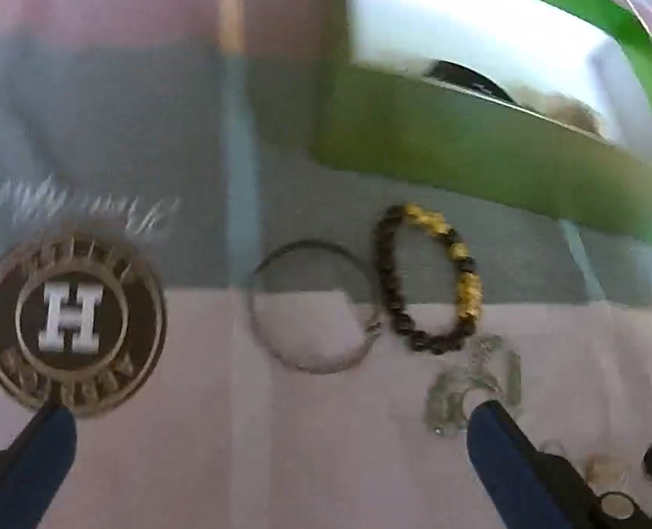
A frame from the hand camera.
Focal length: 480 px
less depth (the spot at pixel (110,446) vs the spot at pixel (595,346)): spot at pixel (110,446)
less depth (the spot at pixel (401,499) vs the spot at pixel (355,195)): spot at pixel (401,499)
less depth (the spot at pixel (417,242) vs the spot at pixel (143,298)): spot at pixel (143,298)
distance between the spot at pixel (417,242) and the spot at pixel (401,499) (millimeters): 122
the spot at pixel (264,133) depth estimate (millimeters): 245
